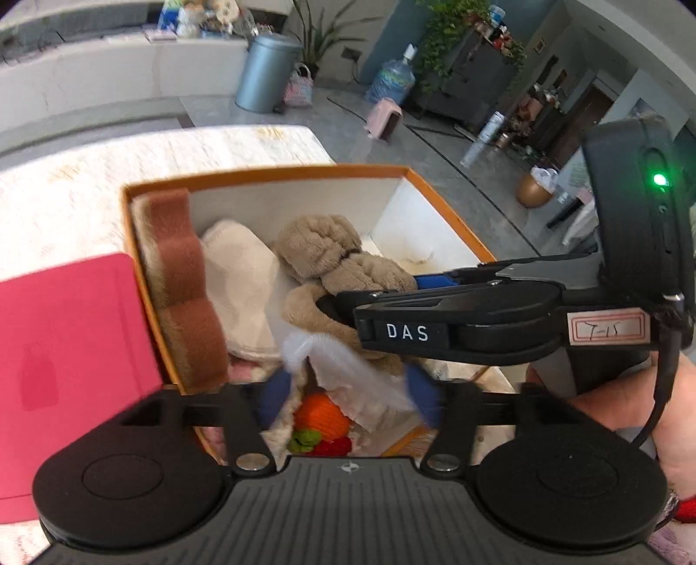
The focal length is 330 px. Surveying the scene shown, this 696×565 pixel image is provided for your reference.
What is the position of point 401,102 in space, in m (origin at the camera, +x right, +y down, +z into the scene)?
(0.398, -1.461, 2.192)

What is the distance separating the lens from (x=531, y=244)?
1.846 m

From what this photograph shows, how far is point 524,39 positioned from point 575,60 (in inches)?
67.17

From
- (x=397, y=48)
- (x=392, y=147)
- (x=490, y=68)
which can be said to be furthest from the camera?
(x=490, y=68)

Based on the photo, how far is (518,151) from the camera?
3.766 metres

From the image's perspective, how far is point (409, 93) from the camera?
228.8 centimetres

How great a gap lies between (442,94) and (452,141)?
42.0 centimetres

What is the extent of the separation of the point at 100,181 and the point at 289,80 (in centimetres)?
139.1

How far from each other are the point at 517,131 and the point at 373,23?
286.0 cm

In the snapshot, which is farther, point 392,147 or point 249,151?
point 392,147

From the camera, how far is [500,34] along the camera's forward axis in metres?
2.076

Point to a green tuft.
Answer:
(305, 440)

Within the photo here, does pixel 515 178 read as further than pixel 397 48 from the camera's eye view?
Yes

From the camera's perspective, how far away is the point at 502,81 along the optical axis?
2527mm

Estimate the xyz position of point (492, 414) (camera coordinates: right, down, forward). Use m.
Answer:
(0.040, 0.034, 0.080)

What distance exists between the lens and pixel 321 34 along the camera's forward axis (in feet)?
4.726

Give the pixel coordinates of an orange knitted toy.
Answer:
(319,415)

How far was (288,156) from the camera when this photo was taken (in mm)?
443

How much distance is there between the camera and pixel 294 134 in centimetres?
49.3
